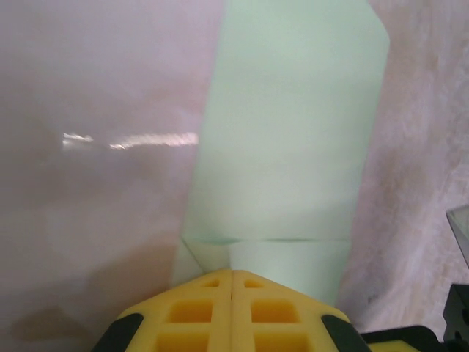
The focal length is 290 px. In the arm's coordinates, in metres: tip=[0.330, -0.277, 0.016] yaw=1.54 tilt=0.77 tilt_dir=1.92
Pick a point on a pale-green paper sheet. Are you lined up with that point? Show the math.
Pale-green paper sheet: at (294, 97)
Spot straight below the gripper: (228, 281)
Offset right in the picture ≈ 0.029 m
Offset up in the picture ≈ 0.061 m
Picture right, in the arm's axes = (cos(yaw), sin(yaw)) = (cos(1.54), sin(1.54)) = (0.031, 1.000)
Picture up, in the arm's axes = (-sin(yaw), cos(yaw)) = (-1.000, 0.031)
Move = offset right × picture right + offset up × picture up = 0.029 × (0.031, 1.000) + 0.061 × (-1.000, 0.031) = (-0.060, 0.031) m
Target = tip + move = (0.330, -0.277) + (-0.060, 0.031) = (0.270, -0.246) m
Length of the move = √((-0.060)² + 0.031²) = 0.068 m
Lined up (within 0.02 m)? 0.068 ≥ 0.02, so no
